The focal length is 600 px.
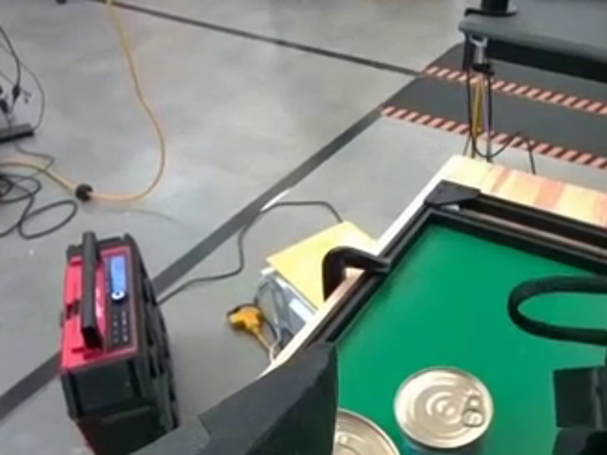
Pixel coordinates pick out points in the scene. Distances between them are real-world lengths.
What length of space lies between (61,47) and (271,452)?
4039 mm

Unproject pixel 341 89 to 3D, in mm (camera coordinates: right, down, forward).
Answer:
(201, -686, 3050)

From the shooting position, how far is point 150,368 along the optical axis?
1.357 meters

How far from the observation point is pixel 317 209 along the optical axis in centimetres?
229.0

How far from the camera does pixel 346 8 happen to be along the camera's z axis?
394.4cm

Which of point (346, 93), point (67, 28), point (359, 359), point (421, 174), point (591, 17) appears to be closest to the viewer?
point (359, 359)

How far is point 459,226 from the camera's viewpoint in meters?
0.764

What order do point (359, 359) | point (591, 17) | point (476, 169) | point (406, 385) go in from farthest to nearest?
point (591, 17) → point (476, 169) → point (359, 359) → point (406, 385)

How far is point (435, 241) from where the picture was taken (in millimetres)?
753

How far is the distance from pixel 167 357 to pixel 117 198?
973 millimetres

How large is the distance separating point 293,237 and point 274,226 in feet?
0.321

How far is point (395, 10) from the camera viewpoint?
386.1cm

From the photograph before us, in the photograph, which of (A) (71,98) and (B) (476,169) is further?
(A) (71,98)

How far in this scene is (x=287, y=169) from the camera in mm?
2531

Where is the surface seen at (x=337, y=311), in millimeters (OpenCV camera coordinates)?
(39, 93, 660)

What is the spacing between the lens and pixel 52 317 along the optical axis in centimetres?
199.5

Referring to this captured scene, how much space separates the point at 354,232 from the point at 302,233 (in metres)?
0.431

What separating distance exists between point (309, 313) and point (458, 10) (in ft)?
9.582

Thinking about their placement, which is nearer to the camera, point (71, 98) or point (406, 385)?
point (406, 385)

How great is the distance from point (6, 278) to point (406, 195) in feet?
4.570

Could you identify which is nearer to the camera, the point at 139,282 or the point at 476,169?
the point at 476,169

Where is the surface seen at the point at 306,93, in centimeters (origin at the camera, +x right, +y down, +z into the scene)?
(2.9, -65.8, 304.6)

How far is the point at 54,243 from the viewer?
7.515 ft
